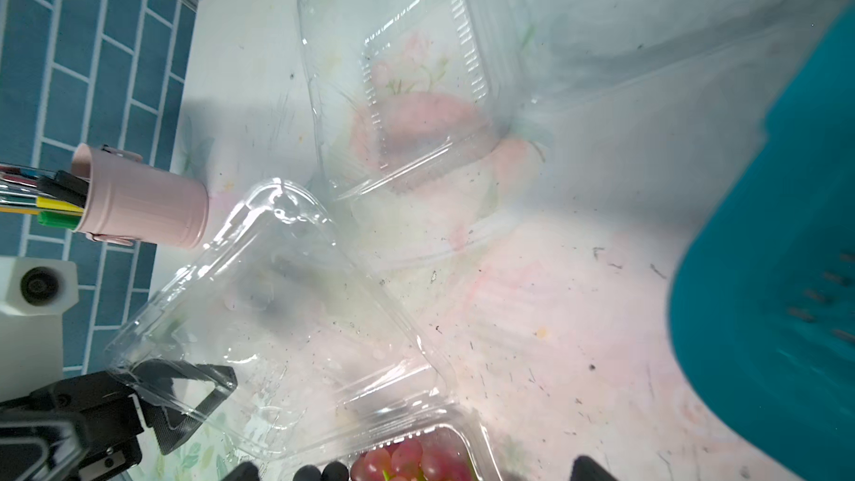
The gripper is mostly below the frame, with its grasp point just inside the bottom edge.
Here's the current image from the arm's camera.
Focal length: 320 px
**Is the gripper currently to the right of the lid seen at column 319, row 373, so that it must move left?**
yes

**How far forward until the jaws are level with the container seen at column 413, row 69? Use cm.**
~24.7 centimeters

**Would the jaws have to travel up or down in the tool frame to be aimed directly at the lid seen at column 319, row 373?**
down

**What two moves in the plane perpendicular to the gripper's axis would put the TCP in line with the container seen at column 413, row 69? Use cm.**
0.5 centimeters to the right / 12.1 centimeters up

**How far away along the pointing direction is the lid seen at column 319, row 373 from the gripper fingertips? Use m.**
~0.169 meters

